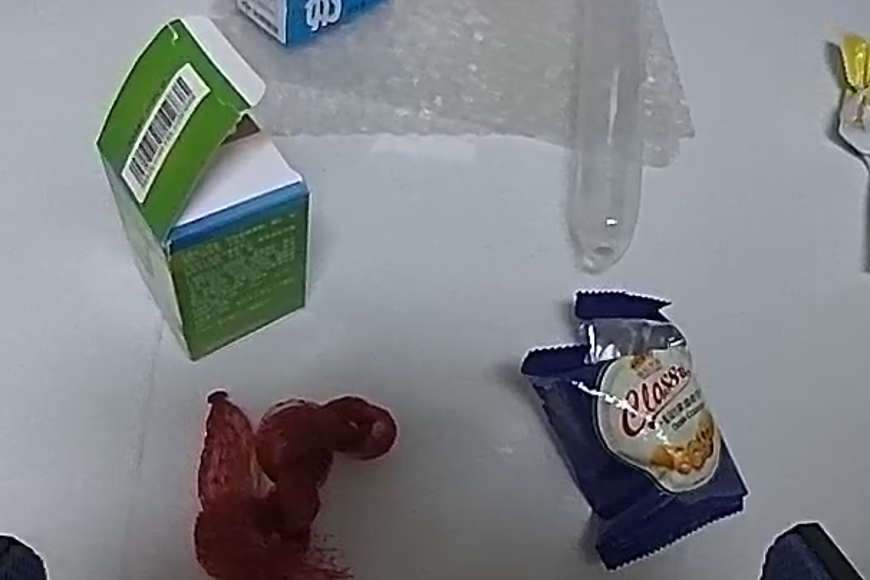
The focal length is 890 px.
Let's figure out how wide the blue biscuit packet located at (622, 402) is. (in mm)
Close to 52 mm.
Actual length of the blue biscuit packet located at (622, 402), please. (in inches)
around 3.7 in
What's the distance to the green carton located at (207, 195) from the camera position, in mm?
It's 253 mm away.
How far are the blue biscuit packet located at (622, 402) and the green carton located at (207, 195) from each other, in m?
Somewhere around 0.142 m.
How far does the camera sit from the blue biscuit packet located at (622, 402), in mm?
Depth: 271 mm.
